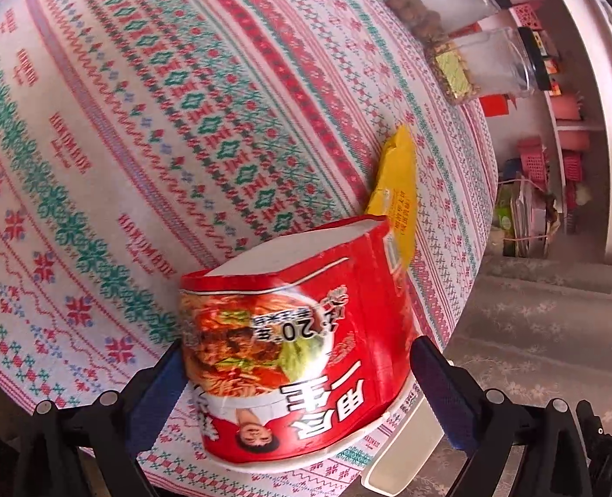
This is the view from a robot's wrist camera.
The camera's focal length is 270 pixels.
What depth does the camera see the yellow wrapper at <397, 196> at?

approx. 0.209 m

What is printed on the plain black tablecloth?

It isn't plain black; it's white with red and green patterns.

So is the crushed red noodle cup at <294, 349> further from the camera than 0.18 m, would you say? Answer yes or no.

no

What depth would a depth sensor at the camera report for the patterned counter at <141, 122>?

approx. 0.107 m

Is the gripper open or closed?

Open, around the red container.

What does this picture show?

A gripper with dark fingers is around a dented red food container on a patterned tablecloth, with a yellow wrapper beside it and jars and shelves in the background.

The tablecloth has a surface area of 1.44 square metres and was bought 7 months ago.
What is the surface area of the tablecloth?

The tablecloth has a surface area of 1.44 square metres.

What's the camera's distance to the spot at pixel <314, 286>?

approx. 0.090 m

